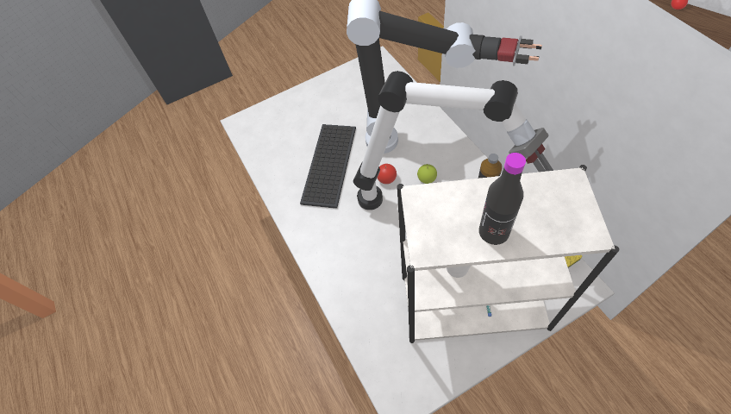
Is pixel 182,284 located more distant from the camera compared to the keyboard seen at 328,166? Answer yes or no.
yes
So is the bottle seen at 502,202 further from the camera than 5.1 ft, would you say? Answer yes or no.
no
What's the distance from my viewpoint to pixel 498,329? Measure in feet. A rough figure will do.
About 4 ft.
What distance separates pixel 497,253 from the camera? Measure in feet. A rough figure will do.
The depth is 3 ft.
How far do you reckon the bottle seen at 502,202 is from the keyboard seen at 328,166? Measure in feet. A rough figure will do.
3 ft or so.
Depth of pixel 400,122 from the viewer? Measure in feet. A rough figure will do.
Pixel 400,122 sits about 6 ft away.
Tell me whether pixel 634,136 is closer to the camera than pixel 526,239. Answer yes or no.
no
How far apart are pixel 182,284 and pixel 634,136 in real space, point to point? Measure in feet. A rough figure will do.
Estimated: 7 ft.
